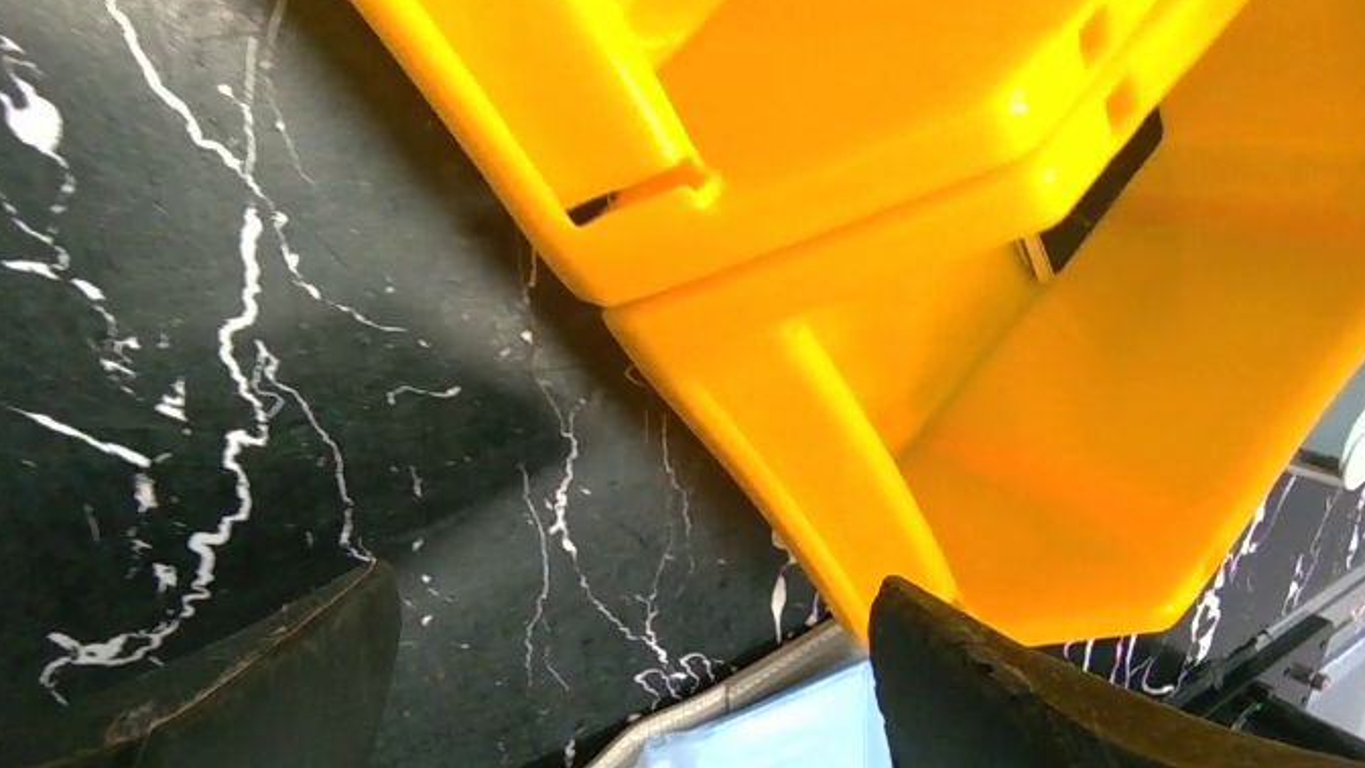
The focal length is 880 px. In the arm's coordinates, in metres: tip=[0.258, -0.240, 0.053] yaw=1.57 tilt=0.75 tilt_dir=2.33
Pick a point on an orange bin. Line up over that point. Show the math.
Orange bin: at (778, 159)
Going straight down, the gripper lands at: (523, 511)
Error right in the picture ≈ 0.014 m
Error up in the picture ≈ 0.069 m
Picture right, in the arm's axes = (cos(yaw), sin(yaw)) = (cos(1.57), sin(1.57)) = (0.001, 1.000)
Picture up, in the arm's axes = (-sin(yaw), cos(yaw)) = (-1.000, 0.001)
Move = error right × picture right + error up × picture up = 0.014 × (0.001, 1.000) + 0.069 × (-1.000, 0.001) = (-0.069, 0.014) m
Goal = tip + move = (0.258, -0.240) + (-0.069, 0.014) = (0.189, -0.226) m
Distance to move = √((-0.069)² + 0.014²) = 0.070 m
Lined up before the move (within 0.02 m)? 0.070 ≥ 0.02, so no
